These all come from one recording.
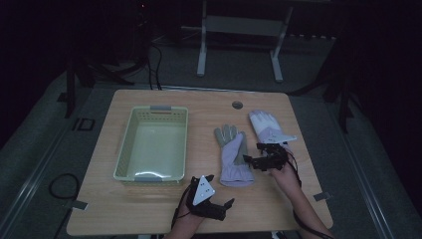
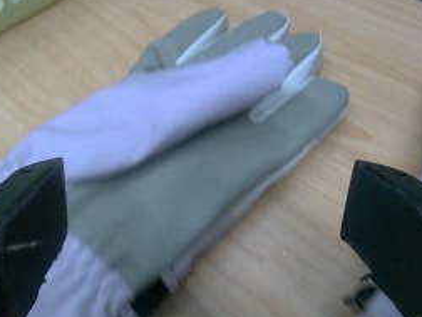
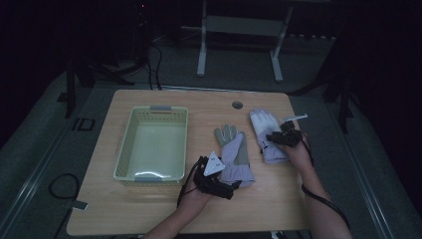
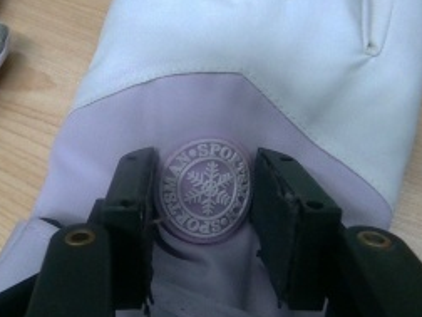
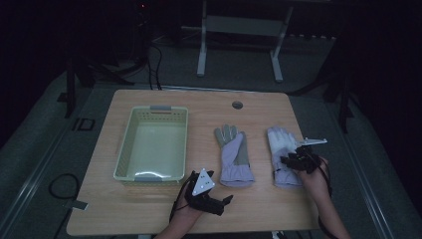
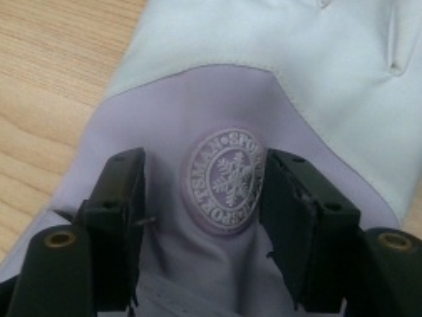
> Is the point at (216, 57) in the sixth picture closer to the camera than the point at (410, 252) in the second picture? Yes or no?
No
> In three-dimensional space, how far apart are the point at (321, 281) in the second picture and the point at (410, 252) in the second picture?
9.2 cm
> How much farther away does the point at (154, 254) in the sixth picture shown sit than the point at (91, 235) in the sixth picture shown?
2.7 cm
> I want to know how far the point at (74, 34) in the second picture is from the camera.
25.9 cm
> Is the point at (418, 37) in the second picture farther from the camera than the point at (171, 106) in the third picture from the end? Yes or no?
Yes
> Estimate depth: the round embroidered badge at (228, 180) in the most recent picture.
9.7 cm
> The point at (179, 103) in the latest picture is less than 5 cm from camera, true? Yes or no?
No
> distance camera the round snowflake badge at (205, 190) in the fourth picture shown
9.2 cm
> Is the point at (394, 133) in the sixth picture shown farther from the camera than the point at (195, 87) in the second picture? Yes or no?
No
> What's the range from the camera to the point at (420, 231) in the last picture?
13.3 cm
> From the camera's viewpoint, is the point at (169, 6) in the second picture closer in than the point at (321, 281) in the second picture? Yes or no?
No
